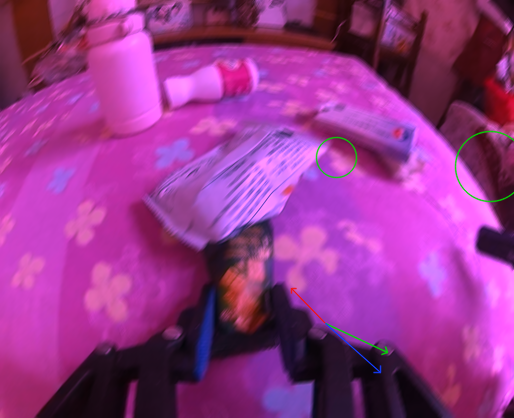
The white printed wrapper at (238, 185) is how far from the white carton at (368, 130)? 162 millimetres.
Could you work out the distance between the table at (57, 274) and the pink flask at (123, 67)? 183 millimetres.
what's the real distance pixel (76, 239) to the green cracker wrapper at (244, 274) 133 millimetres.
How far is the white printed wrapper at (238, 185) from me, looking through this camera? 133 millimetres.
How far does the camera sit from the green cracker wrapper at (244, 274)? 112 millimetres.
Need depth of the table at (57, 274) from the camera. 112 millimetres.
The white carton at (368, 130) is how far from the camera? 207 millimetres.
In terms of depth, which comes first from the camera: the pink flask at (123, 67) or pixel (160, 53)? The pink flask at (123, 67).
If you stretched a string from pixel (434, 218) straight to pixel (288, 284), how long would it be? 180 millimetres.
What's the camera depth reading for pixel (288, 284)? 132 millimetres.
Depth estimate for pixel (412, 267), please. 147 millimetres.
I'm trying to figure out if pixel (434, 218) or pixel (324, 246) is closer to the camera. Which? Pixel (324, 246).
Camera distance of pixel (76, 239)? 131 millimetres.
